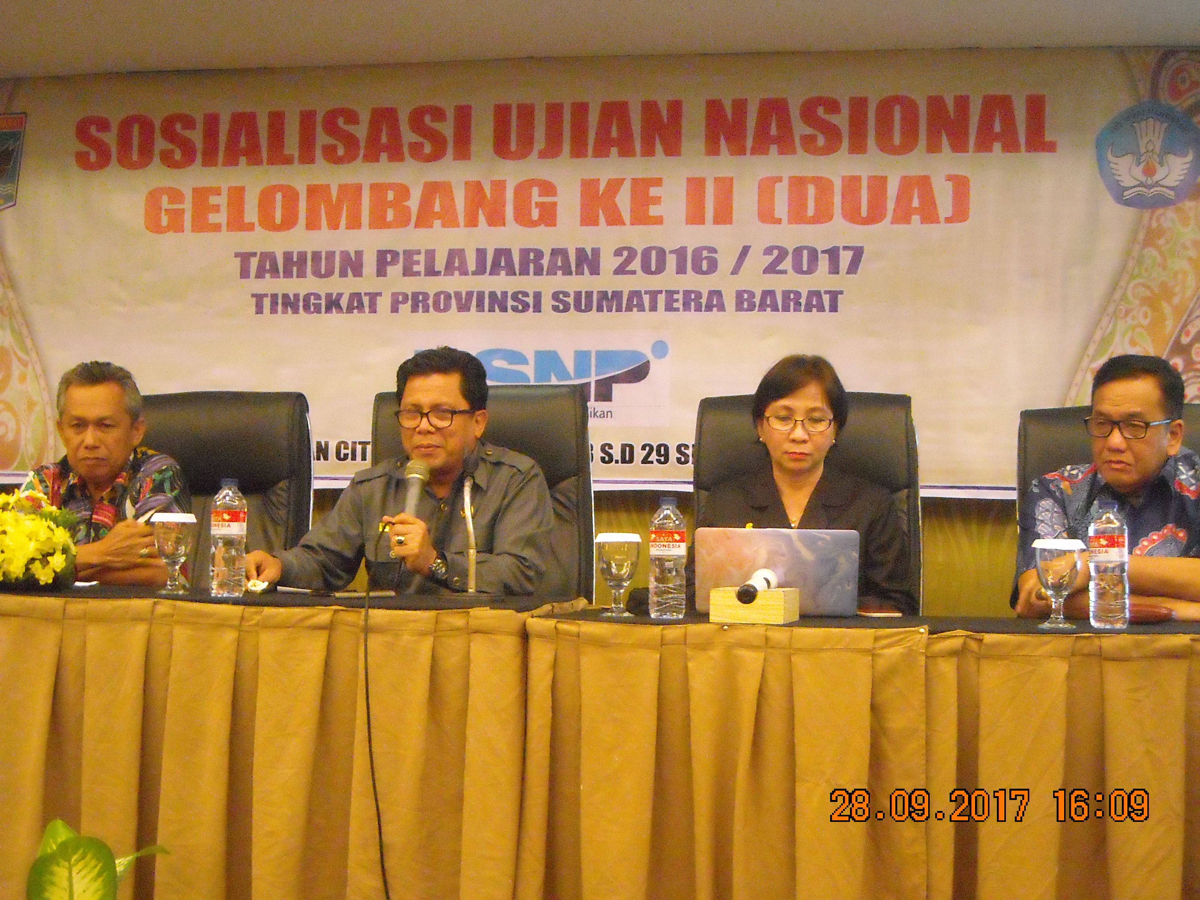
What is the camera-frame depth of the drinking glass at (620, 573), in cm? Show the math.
Edges: (616, 533), (616, 616)
True size across the line of sight ≈ 15.9 cm
Size in the image = 616 - 533 = 83 px
Focal length ≈ 2110 px
Distance = focal length * true size / size in the image = 2110 * 15.9 / 83 = 404.2 cm
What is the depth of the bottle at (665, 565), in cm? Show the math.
Edges: (667, 496), (667, 618)
True size across the line of sight ≈ 22.6 cm
Size in the image = 618 - 496 = 122 px
Distance = focal length * true size / size in the image = 2110 * 22.6 / 122 = 390.9 cm
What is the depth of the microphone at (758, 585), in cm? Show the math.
Edges: (736, 598), (774, 573)
True size across the line of sight ≈ 8.3 cm
Size in the image = sqrt((774 - 736)^2 + (598 - 573)^2) = 45 px
Distance = focal length * true size / size in the image = 2110 * 8.3 / 45 = 389.2 cm
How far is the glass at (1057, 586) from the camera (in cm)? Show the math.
Edges: (1058, 538), (1058, 629)
True size across the line of sight ≈ 15.9 cm
Size in the image = 629 - 538 = 91 px
Distance = focal length * true size / size in the image = 2110 * 15.9 / 91 = 368.7 cm
